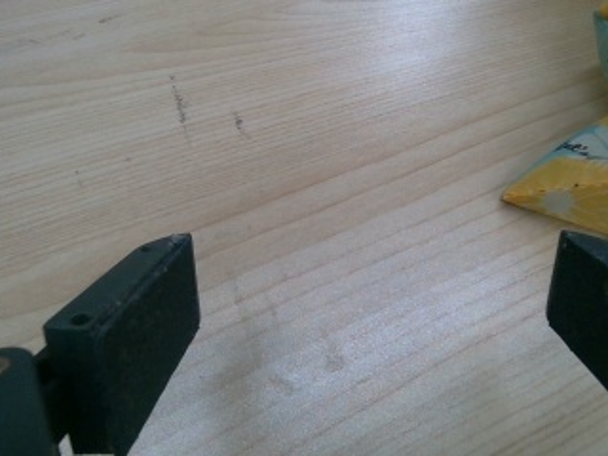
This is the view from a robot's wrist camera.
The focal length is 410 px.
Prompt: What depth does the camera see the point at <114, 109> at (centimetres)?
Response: approximately 18.0 centimetres

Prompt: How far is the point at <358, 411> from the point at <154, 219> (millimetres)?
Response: approximately 95 millimetres

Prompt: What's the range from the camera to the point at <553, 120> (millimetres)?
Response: approximately 162 millimetres

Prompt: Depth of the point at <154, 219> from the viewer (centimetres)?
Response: approximately 15.1 centimetres

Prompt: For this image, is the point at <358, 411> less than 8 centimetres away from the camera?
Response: nope

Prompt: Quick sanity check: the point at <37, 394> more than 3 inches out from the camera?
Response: nope

